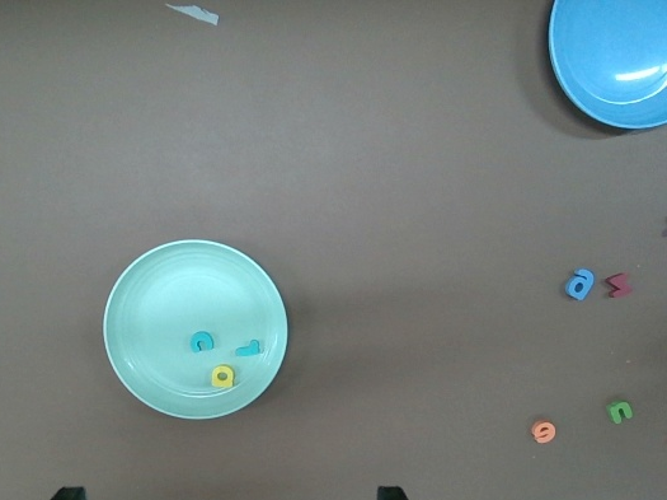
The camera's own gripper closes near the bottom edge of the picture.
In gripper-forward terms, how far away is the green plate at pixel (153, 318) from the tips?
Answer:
approximately 0.388m
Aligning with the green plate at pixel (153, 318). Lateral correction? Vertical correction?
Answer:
left by 0.115m, up by 0.020m
